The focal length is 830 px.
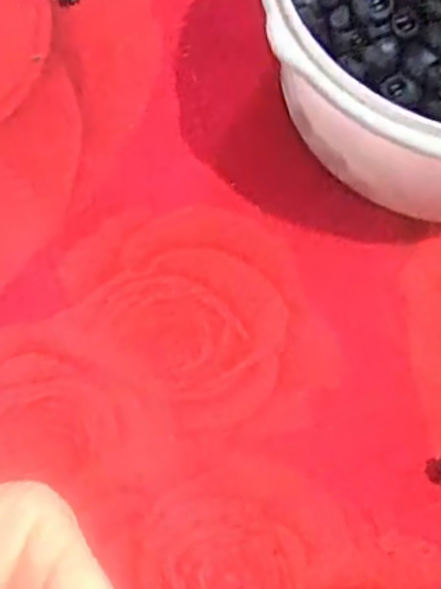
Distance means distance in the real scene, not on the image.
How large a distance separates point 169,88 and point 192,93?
0.036 feet

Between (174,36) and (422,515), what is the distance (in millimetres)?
232

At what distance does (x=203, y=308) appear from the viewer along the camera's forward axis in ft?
1.064

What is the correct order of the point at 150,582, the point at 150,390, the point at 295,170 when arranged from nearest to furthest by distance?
1. the point at 150,582
2. the point at 150,390
3. the point at 295,170

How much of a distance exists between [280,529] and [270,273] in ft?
0.324

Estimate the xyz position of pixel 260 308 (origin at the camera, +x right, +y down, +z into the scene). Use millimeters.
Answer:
(16, 5, 324)

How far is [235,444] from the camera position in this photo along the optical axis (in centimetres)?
30.1

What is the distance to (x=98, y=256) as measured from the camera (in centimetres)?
33.3

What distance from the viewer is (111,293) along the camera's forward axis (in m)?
0.327

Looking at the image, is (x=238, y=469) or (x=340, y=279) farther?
(x=340, y=279)

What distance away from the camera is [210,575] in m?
0.283

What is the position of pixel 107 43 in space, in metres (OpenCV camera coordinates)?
(-0.051, -0.113, 0.374)

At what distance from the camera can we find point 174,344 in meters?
0.318

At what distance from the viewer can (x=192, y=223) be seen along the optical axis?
339mm

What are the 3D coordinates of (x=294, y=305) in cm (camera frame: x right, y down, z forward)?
(2.9, 0.4, 32.5)

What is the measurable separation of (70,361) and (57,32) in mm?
158

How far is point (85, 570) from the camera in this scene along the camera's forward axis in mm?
208

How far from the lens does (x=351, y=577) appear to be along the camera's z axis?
285 millimetres

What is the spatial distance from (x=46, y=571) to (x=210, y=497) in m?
0.096

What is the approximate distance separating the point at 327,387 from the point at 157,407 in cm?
6.3

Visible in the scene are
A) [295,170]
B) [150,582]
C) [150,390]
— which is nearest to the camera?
[150,582]

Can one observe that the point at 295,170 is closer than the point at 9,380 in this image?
No

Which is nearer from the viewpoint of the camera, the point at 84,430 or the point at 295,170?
the point at 84,430
